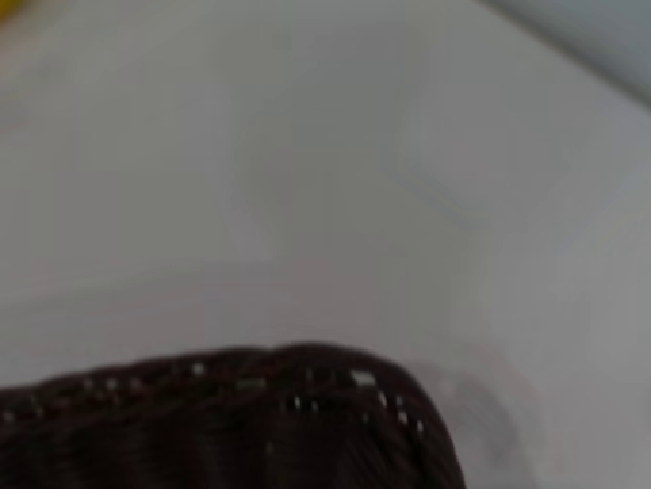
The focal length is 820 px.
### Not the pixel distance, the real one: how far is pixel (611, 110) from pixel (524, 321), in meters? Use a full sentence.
The actual distance between pixel (611, 110) and pixel (524, 321) is close to 0.111 meters.

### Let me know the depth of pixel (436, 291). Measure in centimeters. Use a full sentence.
Along the camera's viewing axis, pixel (436, 291) is 35.5 centimeters out.

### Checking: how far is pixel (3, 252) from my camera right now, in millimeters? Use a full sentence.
The range from the camera to pixel (3, 252) is 364 millimeters.

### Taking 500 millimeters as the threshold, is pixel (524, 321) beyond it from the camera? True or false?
false

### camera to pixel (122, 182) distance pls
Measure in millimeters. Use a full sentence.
The range from the camera to pixel (122, 182) is 380 millimeters.

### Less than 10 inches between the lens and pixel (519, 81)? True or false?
false

